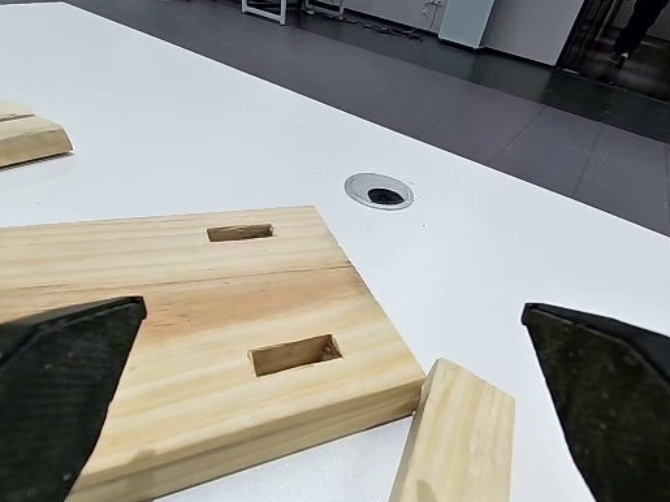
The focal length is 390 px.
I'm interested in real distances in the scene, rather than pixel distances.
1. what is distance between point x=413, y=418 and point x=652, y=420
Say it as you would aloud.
One hundred twenty millimetres.
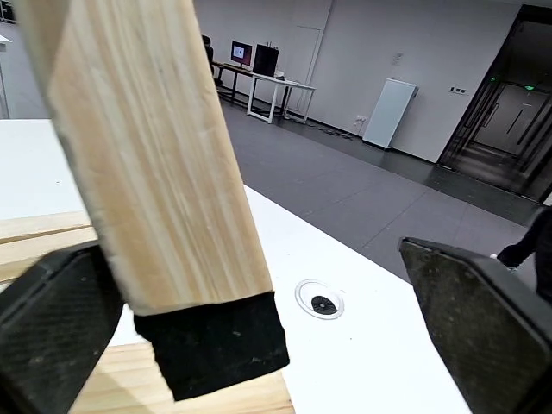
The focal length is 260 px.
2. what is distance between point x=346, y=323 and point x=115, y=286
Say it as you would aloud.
Two hundred fifty-three millimetres.
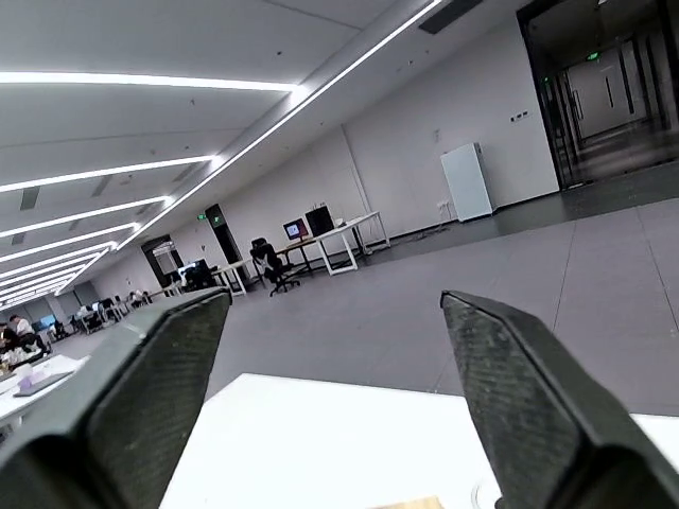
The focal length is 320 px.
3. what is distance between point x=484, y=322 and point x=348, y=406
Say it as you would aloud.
Four hundred ninety-nine millimetres.
